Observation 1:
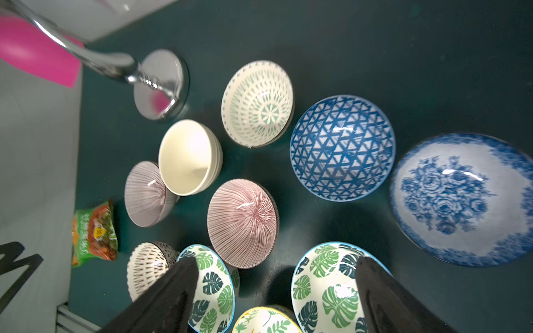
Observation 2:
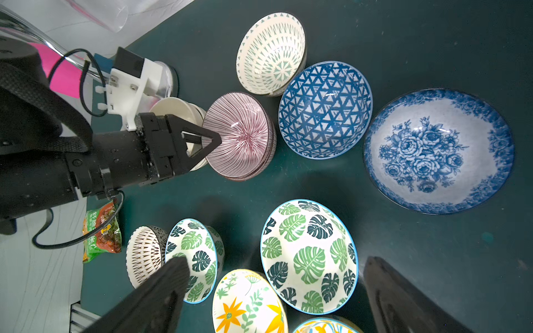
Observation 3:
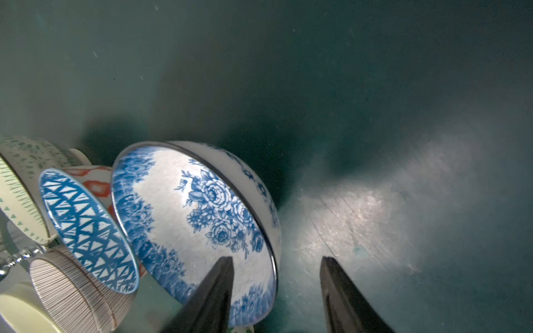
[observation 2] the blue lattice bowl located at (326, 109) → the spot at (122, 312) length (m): 0.26
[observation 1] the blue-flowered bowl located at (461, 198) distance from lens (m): 0.21
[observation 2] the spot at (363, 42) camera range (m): 0.28
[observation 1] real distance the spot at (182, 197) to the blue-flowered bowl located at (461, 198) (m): 0.44
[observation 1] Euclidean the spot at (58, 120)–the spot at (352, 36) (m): 0.78
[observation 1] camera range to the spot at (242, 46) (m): 0.36
